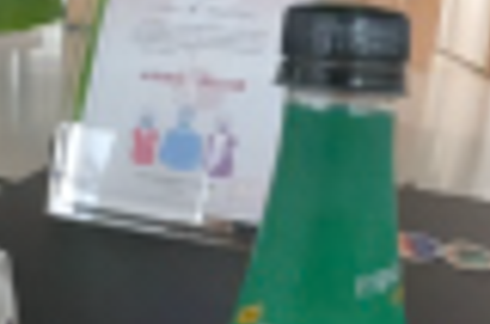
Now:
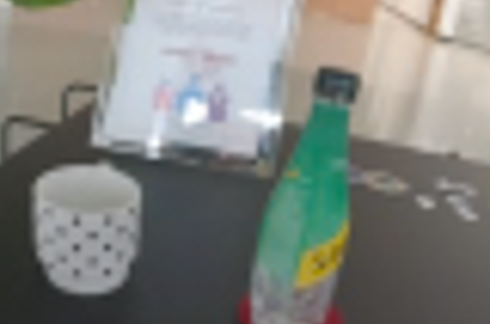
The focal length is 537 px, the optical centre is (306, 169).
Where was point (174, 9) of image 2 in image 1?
[158, 15]
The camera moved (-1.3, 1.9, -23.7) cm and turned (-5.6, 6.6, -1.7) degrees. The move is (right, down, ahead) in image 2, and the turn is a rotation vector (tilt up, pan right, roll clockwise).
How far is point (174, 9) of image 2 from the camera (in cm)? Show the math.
In image 1: (158, 15)
Lens distortion: too large to triangulate
Estimated depth ~ 68.4 cm
